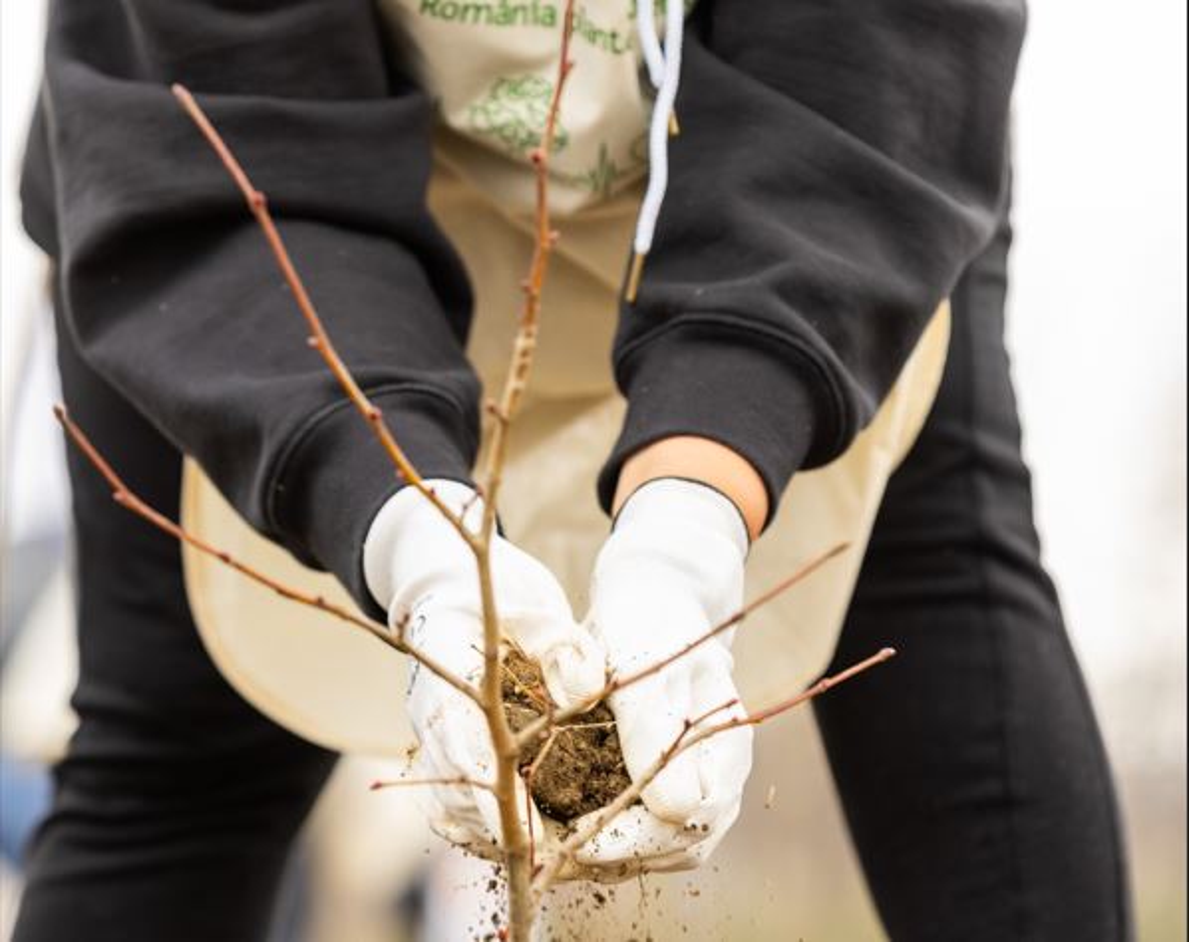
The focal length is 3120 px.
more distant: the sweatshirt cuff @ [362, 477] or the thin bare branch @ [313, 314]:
the sweatshirt cuff
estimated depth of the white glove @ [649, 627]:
130 centimeters
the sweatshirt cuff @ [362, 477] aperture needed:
9 centimeters
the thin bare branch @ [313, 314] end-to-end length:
19 centimeters
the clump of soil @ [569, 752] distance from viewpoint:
129 centimeters
